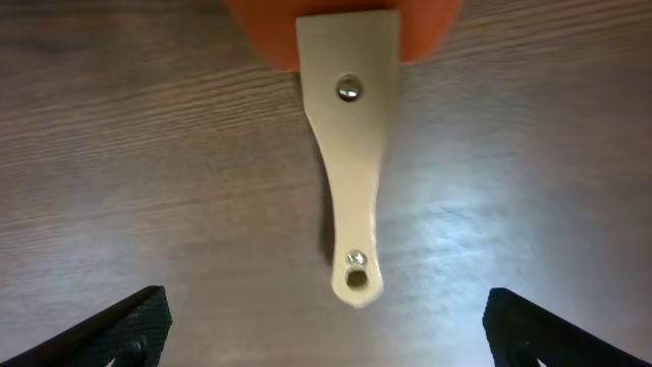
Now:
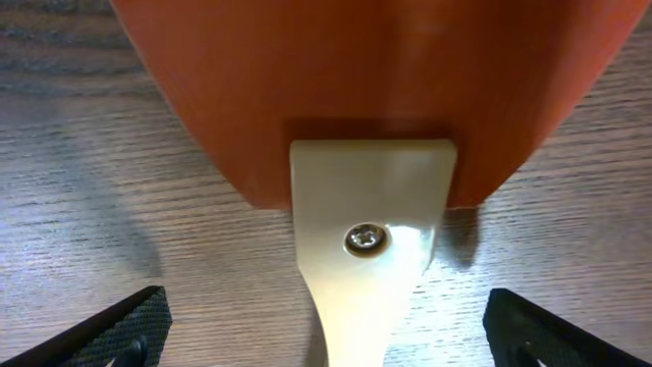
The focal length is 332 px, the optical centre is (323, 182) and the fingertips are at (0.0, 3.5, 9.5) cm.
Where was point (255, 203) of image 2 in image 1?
[276, 64]
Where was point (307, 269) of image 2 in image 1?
[311, 113]
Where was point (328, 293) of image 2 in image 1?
[328, 131]
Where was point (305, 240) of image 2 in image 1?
[309, 90]
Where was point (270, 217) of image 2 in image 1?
[288, 96]
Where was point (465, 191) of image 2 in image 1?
[411, 48]
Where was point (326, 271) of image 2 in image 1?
[325, 115]
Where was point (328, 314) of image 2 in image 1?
[330, 151]
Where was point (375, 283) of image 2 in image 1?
[358, 123]
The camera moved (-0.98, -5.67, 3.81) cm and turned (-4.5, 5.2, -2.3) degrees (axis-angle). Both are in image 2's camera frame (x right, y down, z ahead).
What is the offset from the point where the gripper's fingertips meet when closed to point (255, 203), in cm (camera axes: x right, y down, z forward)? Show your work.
Same point in image 1: (276, 64)
Lens distortion: small
Without the rotation = (276, 64) rotated by (4.5, -5.2, 2.3) degrees = (248, 29)
Parallax in y = 29 − 203 = -174 px
Pixels from centre = 29 − 182 = -153 px
Depth = (focal length × move down − pixels from centre × move ahead) ÷ parallax = (332 × (-5.67) − (-153) × 3.81) ÷ (-174) = (-1882.44 − (-582.93)) ÷ (-174) = -1299.51 ÷ (-174) = 7.5 cm
Right of the camera = (x − centre x) × depth ÷ focal length = (255 − 323) × 7.5 ÷ 332 = -1.5 cm
Down from the camera = (y − centre y) × depth ÷ focal length = (203 − 182) × 7.5 ÷ 332 = 0.5 cm
From the fingertips = (right, down, depth) − fingertips = (-1.5, 0.5, 7.5) − (0.0, 3.5, 9.5) = (-1.5, -3.0, -2.0) cm
Between the fingers? no
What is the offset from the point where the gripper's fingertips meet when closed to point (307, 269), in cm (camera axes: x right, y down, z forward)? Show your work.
Same point in image 1: (311, 113)
Lens distortion: small
Without the rotation = (311, 113) rotated by (4.5, -5.2, 2.3) degrees = (283, 84)
Parallax in y = 84 − 269 = -185 px
Pixels from centre = 84 − 182 = -98 px
Depth = (focal length × move down − pixels from centre × move ahead) ÷ parallax = (332 × (-5.67) − (-98) × 3.81) ÷ (-185) = (-1882.44 − (-373.38)) ÷ (-185) = -1509.06 ÷ (-185) = 8.2 cm
Right of the camera = (x − centre x) × depth ÷ focal length = (307 − 323) × 8.2 ÷ 332 = -0.4 cm
Down from the camera = (y − centre y) × depth ÷ focal length = (269 − 182) × 8.2 ÷ 332 = 2.1 cm
From the fingertips = (right, down, depth) − fingertips = (-0.4, 2.1, 8.2) − (0.0, 3.5, 9.5) = (-0.4, -1.4, -1.3) cm
Between the fingers? maybe
